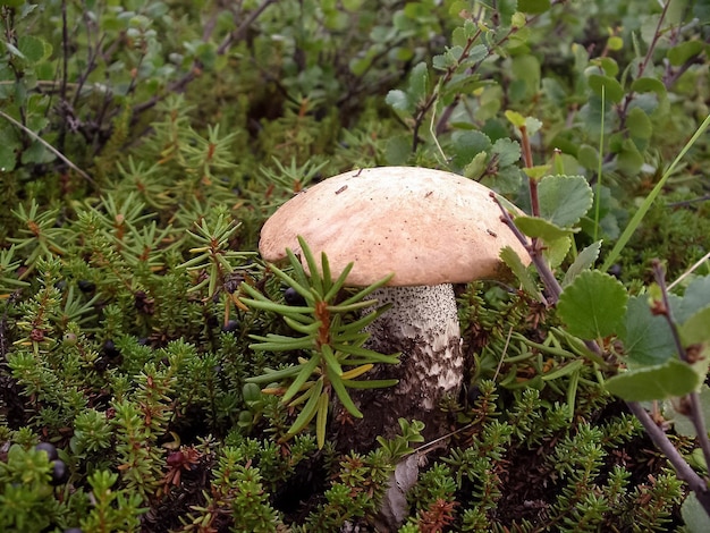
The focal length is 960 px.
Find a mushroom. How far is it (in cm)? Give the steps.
Position in the image: (420, 282)
Edges: (386, 167), (427, 437)
Size in pixels = sqrt((427 - 386)^2 + (437 - 167)^2) = 273 px
True size: about 9.8 cm
Distance = focal length * true size / size in pixels = 960 * 9.8 / 273 = 34.5 cm
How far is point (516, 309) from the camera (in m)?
0.406
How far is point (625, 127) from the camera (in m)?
0.502
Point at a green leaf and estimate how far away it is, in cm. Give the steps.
Position in the image: (656, 382)
Edges: (607, 388), (703, 375)
Size in pixels = sqrt((703 - 607)^2 + (388 - 375)^2) = 97 px
True size: about 2.8 cm
Distance = focal length * true size / size in pixels = 960 * 2.8 / 97 = 27.7 cm
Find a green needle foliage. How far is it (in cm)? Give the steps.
Position in the image: (319, 341)
Edges: (298, 237), (323, 443)
Size in pixels = sqrt((323 - 298)^2 + (443 - 237)^2) = 208 px
True size: about 6.9 cm
Distance = focal length * true size / size in pixels = 960 * 6.9 / 208 = 31.8 cm
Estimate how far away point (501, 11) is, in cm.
45.7
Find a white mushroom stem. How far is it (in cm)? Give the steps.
Position in the image: (415, 374)
Edges: (383, 529), (427, 286)
Size in pixels = sqrt((427 - 383)^2 + (529 - 286)^2) = 247 px
True size: about 9.7 cm
Distance = focal length * true size / size in pixels = 960 * 9.7 / 247 = 37.7 cm
